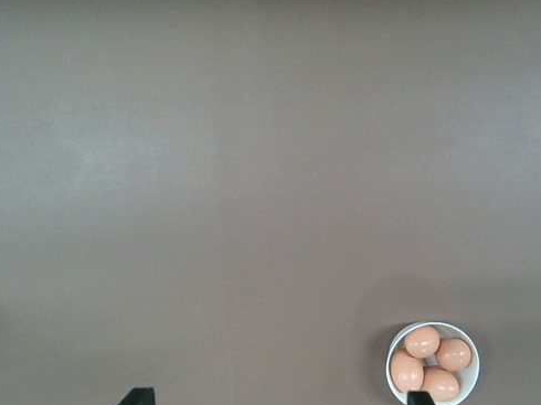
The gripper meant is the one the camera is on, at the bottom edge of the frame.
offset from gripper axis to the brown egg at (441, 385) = right 171mm, down 153mm
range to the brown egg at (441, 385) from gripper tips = 410mm
